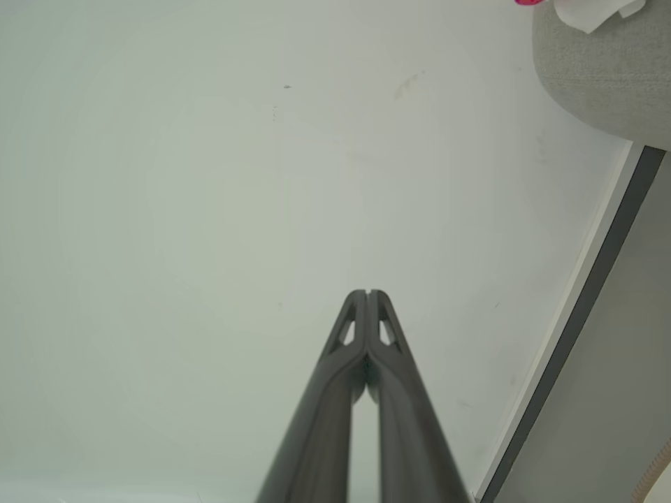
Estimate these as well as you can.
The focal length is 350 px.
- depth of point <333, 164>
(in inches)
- around 20.8 inches
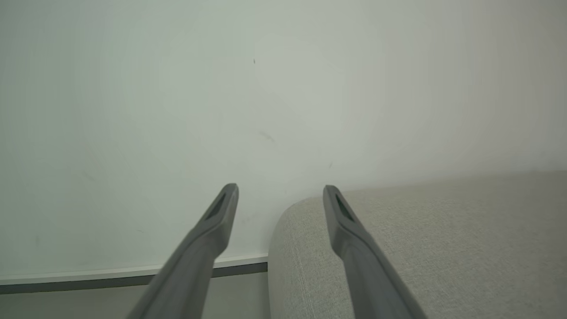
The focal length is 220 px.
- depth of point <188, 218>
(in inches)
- around 22.3 inches
